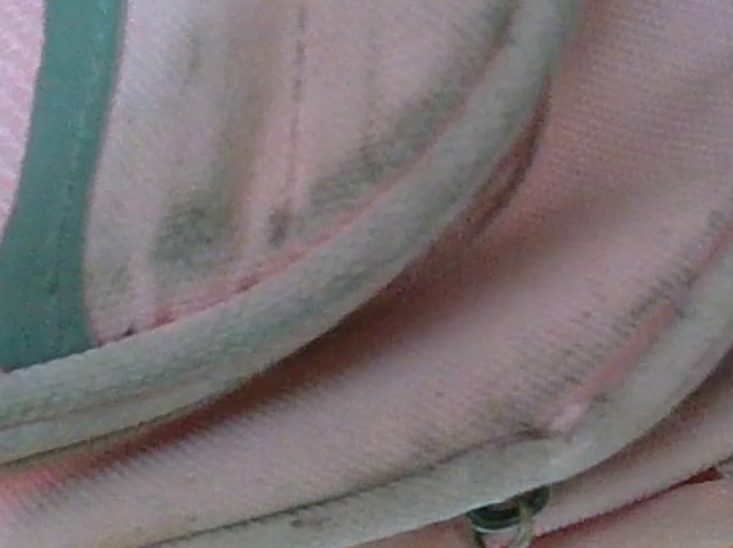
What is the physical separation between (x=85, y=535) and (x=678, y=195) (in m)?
0.062

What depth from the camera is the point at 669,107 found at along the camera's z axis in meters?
0.070

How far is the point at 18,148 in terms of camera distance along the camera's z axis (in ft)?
0.240

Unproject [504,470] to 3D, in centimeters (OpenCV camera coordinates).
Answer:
(1.3, 1.8, 6.9)

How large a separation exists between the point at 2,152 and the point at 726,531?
0.259 ft

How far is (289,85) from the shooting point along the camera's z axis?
73 mm

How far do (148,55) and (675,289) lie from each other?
0.053 metres

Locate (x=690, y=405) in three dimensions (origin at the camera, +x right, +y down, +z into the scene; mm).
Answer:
(33, 13, 75)

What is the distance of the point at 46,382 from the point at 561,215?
0.157 ft

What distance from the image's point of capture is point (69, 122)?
73mm

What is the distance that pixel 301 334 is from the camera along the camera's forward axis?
0.227 ft

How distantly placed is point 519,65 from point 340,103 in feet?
0.055

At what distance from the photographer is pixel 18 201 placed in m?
0.072

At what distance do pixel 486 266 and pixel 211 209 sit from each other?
0.085ft

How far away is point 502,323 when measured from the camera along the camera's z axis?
7.1cm

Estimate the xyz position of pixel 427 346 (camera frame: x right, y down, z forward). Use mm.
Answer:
(6, 7, 71)

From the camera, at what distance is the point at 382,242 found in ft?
0.228

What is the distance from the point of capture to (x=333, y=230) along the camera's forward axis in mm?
70
